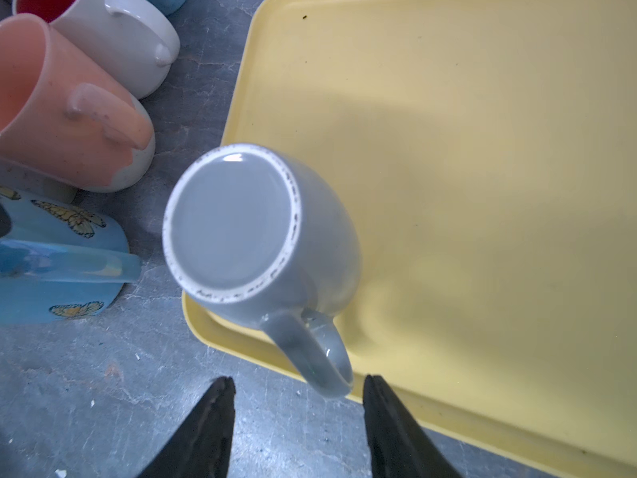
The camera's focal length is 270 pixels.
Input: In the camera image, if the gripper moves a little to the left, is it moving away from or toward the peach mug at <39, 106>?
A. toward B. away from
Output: A
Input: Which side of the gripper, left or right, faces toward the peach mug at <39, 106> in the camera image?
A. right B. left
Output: B
